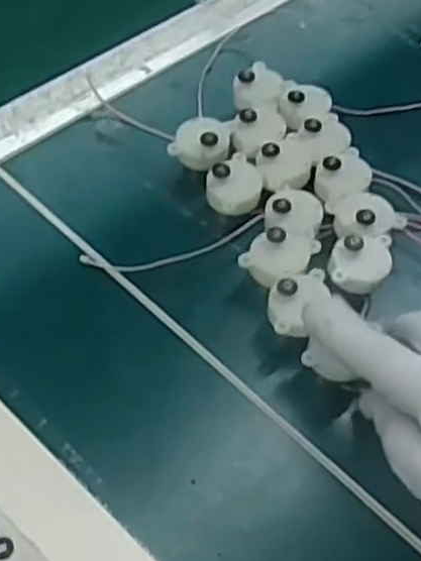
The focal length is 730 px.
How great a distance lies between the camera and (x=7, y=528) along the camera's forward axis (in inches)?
12.42

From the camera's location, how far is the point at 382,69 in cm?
53.6

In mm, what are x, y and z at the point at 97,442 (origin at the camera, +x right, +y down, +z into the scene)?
(-56, 80, 348)

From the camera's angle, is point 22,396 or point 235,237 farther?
point 235,237

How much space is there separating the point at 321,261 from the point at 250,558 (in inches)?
6.38

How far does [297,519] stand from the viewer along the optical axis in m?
0.334

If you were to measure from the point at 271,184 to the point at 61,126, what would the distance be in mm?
149

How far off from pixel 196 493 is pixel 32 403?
0.095 meters

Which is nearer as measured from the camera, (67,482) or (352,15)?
(67,482)

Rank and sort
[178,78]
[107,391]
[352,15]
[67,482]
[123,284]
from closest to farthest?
1. [67,482]
2. [107,391]
3. [123,284]
4. [178,78]
5. [352,15]

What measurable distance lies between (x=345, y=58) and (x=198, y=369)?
0.901ft

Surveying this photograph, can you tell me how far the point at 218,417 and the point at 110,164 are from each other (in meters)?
0.189

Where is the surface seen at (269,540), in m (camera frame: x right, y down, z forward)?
(0.027, 0.121, 0.326)

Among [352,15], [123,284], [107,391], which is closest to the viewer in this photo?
[107,391]

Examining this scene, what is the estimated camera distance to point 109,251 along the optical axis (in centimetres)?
42.2

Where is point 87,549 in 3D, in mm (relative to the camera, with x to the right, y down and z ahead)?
(-56, 121, 313)

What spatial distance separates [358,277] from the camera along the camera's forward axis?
39.4 centimetres

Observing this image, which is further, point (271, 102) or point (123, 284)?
point (271, 102)

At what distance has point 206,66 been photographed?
20.77 inches

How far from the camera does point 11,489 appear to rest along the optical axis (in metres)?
0.327

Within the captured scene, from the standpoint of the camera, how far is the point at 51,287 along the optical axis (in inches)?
15.98

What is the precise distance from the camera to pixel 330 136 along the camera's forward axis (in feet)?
1.492

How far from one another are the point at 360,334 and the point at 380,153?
0.646 ft
